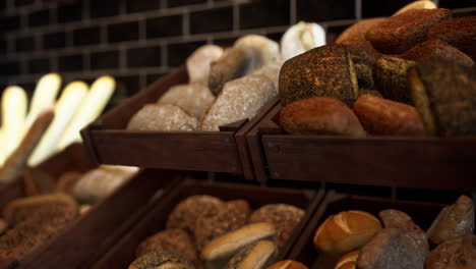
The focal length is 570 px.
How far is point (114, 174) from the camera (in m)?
1.96
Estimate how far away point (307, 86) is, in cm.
124.4
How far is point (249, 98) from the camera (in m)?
1.38
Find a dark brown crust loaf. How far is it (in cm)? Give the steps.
Pixel: (320, 117)
Opposite edges: (280, 113), (359, 122)
Apparent span = sqrt((359 - 280)^2 + (122 - 113)^2) = 80 px
Physical span ≈ 16.0 cm
Distance from the camera = focal length * physical span / apparent span = 570 * 16.0 / 80 = 114.0 cm
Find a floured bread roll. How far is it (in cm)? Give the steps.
Pixel: (239, 101)
Opposite edges: (200, 126), (271, 81)
Apparent span = sqrt((271 - 200)^2 + (126 - 81)^2) = 84 px
Physical span ≈ 20.3 cm
Distance from the camera = focal length * physical span / apparent span = 570 * 20.3 / 84 = 137.8 cm
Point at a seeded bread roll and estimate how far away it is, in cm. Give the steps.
Pixel: (405, 30)
Opposite edges: (371, 43), (450, 11)
Apparent span = sqrt((450 - 371)^2 + (43 - 11)^2) = 85 px
Physical span ≈ 19.8 cm
Distance from the camera = focal length * physical span / apparent span = 570 * 19.8 / 85 = 132.8 cm
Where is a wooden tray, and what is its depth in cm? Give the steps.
Pixel: (169, 142)
Opposite edges: (85, 129), (246, 148)
Apparent span = sqrt((246 - 85)^2 + (148 - 129)^2) = 162 px
Physical span ≈ 38.3 cm
Distance from the camera = focal length * physical span / apparent span = 570 * 38.3 / 162 = 134.8 cm
